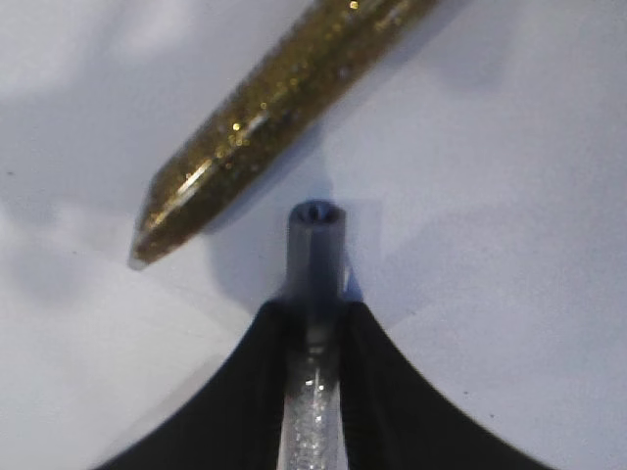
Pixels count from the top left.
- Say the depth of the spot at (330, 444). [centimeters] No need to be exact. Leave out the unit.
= 13
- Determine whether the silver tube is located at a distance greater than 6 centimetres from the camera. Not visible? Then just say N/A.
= yes
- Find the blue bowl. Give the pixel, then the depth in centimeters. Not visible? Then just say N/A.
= N/A
